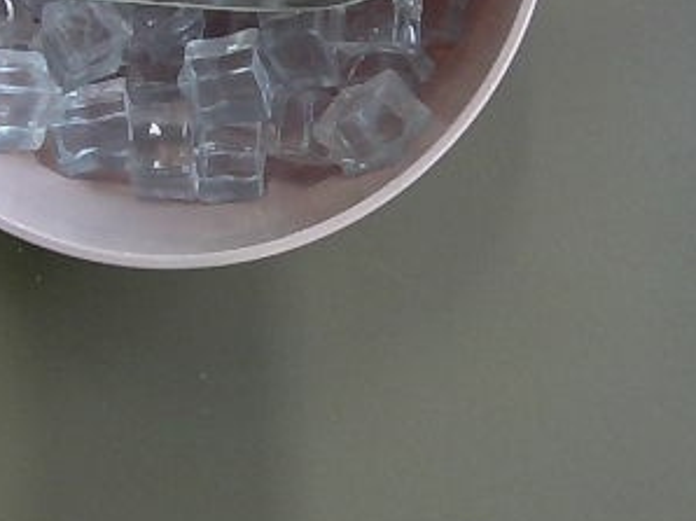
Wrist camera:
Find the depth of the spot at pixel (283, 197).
around 323 millimeters
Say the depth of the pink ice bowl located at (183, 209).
around 325 millimeters
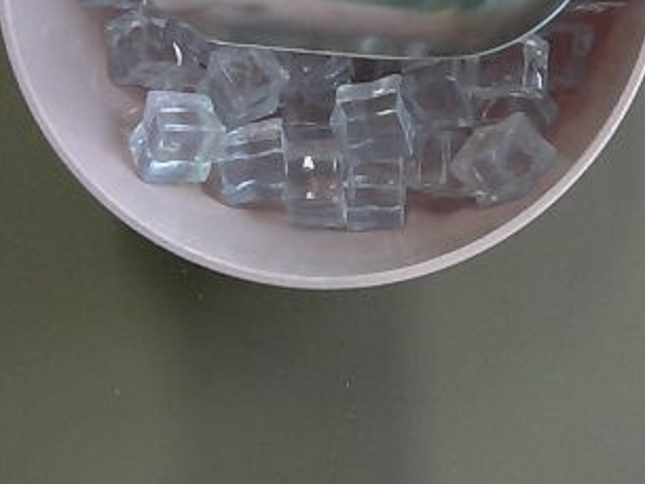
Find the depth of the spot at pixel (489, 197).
around 310 millimeters
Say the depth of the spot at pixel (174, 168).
around 321 millimeters
